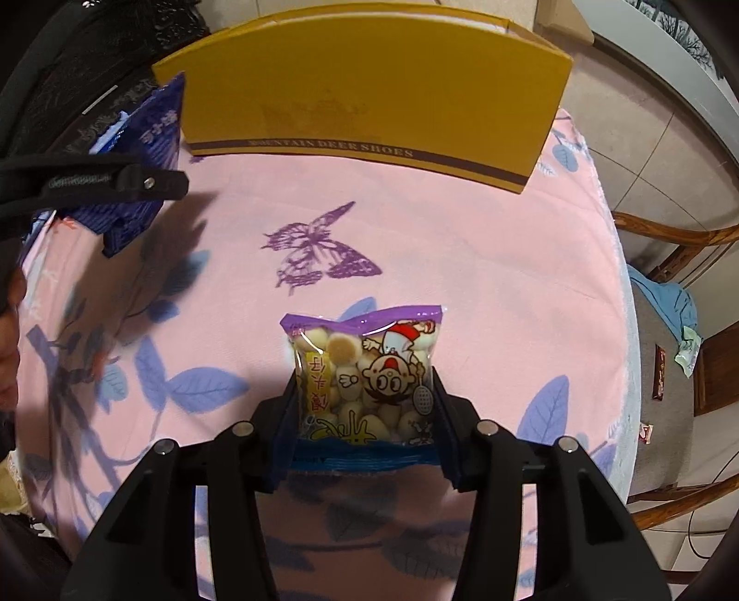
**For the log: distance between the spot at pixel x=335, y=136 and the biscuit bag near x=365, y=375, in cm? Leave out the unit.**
18

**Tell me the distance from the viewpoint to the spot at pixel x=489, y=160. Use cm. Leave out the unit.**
17

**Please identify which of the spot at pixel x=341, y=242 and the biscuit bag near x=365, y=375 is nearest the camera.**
biscuit bag near x=365, y=375

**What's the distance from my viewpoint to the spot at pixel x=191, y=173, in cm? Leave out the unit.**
22

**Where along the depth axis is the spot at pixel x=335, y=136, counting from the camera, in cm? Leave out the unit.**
19

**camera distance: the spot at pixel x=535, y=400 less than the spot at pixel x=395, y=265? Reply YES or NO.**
YES

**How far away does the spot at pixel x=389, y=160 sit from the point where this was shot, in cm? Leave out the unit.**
20

